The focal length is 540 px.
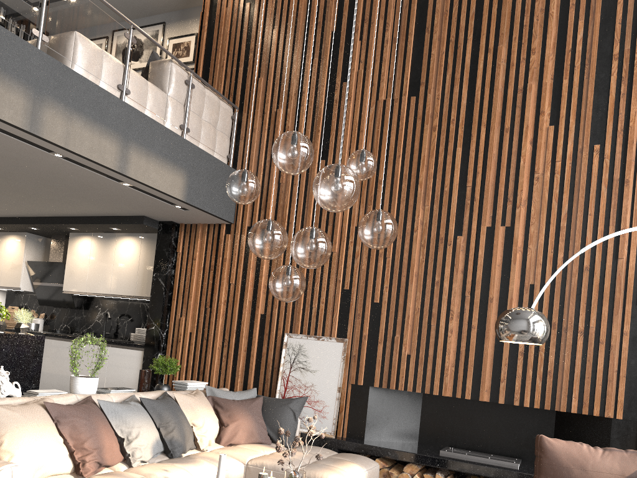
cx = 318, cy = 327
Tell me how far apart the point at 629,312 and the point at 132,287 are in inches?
216

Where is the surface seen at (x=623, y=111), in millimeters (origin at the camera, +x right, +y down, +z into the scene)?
(2604, -1846, 4656)

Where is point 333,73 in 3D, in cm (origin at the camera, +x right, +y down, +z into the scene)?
(16, -274, 587)

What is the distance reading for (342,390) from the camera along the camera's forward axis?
552 centimetres

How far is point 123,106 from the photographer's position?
4.63 m

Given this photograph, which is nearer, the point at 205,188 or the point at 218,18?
the point at 205,188

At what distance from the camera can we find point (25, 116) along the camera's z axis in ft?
12.6

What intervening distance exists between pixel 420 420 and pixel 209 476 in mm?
2503

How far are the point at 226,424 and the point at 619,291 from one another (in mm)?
3578

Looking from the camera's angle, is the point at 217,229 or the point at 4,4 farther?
the point at 217,229

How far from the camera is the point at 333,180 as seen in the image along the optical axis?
103 inches

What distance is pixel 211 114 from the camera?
585 cm

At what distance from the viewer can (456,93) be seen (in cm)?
527

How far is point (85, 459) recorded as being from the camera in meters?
3.43

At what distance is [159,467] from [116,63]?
3.38 m

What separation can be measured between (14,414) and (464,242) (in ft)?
12.9

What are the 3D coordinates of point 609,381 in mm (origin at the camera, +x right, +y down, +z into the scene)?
(2431, 451, 4542)

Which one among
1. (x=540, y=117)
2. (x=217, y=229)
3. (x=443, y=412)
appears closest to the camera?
(x=540, y=117)

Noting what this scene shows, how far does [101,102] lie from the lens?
4.42 meters

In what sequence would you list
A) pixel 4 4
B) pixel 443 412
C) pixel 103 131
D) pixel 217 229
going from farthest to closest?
pixel 217 229, pixel 443 412, pixel 103 131, pixel 4 4

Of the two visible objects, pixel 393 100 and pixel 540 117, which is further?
pixel 393 100

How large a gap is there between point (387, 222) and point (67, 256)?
5728 millimetres

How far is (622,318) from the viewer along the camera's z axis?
4.56 meters
